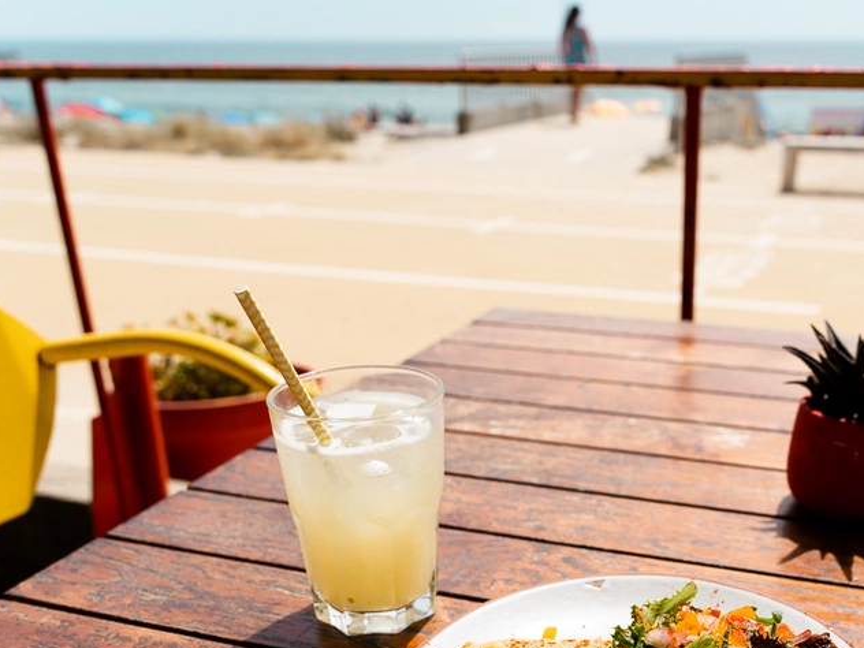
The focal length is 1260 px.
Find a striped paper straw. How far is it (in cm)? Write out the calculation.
Position in the image: (283, 364)
Opposite edges: (238, 286), (328, 444)
Span in the image = √((328 - 238)² + (444 - 286)²) = 182 px
Real span ≈ 8.5 cm
Distance from the camera = focal length · real span / span in the image = 1260 · 8.5 / 182 = 58.8 cm
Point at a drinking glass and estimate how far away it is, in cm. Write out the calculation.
Position in the image: (364, 492)
Opposite edges: (356, 367), (376, 630)
Span in the image = √((376 - 356)² + (630 - 367)²) = 264 px
Real span ≈ 13.1 cm
Distance from the camera = focal length · real span / span in the image = 1260 · 13.1 / 264 = 62.5 cm
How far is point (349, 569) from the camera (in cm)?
62.9
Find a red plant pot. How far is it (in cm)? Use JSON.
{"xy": [851, 464], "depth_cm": 74.2}
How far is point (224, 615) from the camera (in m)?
0.664
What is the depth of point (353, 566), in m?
0.628
